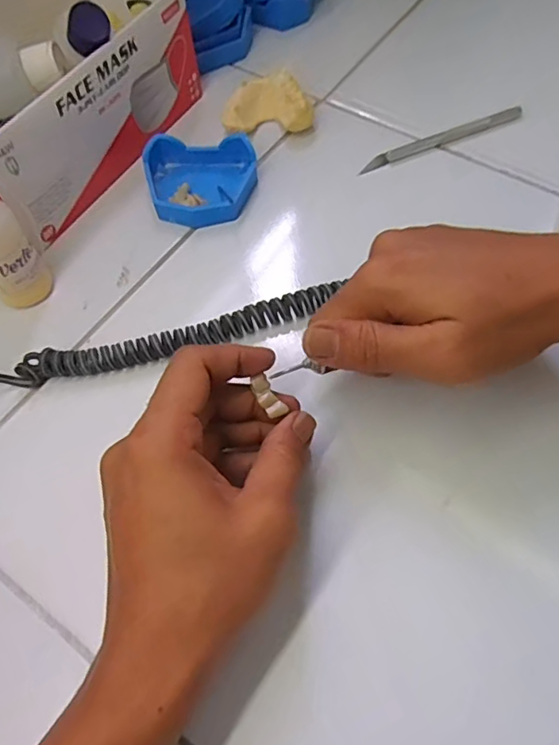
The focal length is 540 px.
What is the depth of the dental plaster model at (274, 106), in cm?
42.5
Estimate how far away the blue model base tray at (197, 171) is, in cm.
38.7
